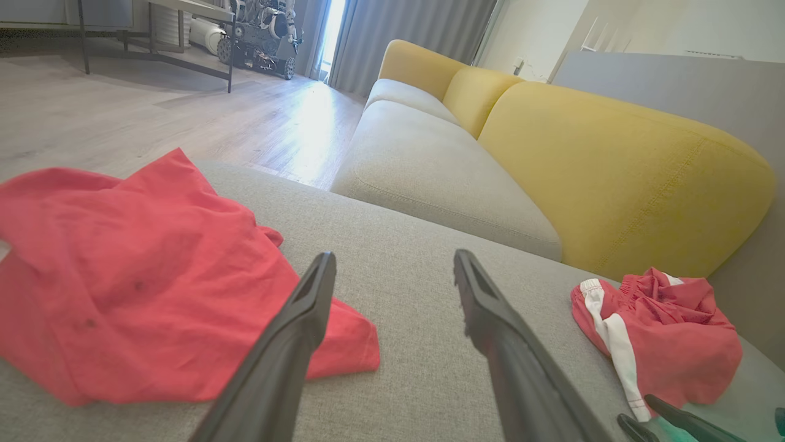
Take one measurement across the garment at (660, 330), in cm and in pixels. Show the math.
True size ≈ 18.1 cm
Opposite edges: (626, 275), (705, 403)
Size in the image = √((705 − 626)² + (403 − 275)²) = 150 px
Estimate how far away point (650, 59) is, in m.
1.06
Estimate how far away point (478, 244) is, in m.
0.45
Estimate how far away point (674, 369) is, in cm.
27.8
